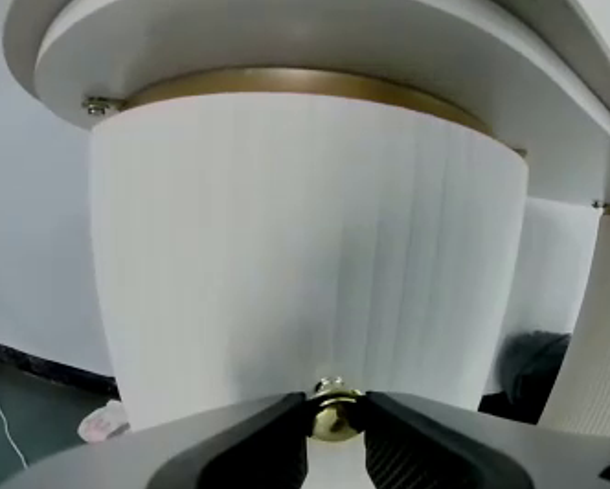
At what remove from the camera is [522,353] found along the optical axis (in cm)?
65.4

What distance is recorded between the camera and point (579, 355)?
404 mm

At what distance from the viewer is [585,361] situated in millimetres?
389

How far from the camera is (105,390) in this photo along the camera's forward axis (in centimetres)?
78.8

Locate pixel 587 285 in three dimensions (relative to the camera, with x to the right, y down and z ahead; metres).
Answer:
(0.601, 0.083, 0.412)

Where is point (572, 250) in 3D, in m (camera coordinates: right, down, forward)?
(0.860, 0.010, 0.656)

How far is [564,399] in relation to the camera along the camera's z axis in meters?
0.424

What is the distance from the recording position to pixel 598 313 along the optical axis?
0.374 metres

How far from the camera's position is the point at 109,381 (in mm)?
787

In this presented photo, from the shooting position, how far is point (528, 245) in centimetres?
66.8

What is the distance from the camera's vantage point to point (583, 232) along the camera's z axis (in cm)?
63.9
